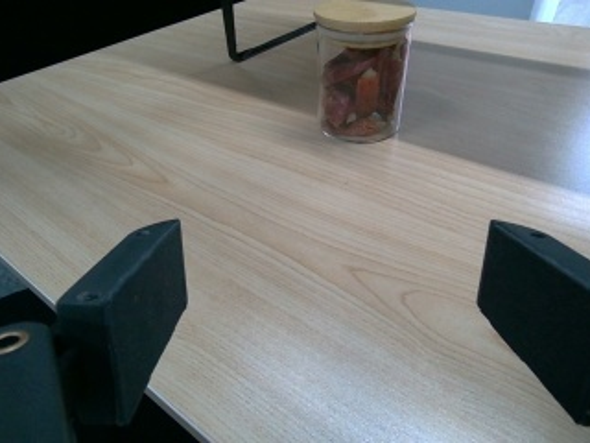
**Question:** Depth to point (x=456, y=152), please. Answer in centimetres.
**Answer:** about 27.0 centimetres

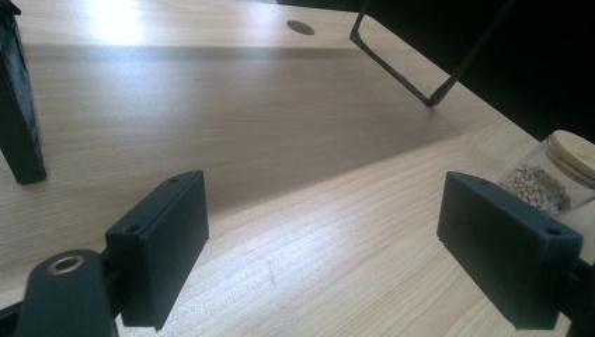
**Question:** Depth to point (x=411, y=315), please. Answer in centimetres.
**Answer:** about 19.8 centimetres

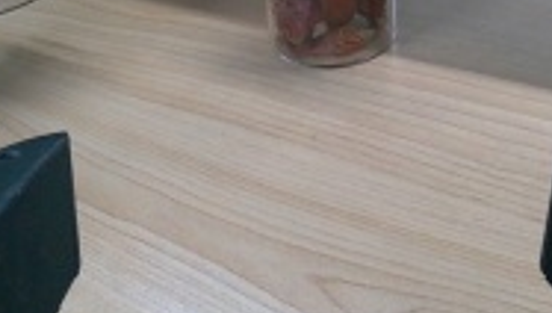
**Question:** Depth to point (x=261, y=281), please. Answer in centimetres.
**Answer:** about 20.7 centimetres

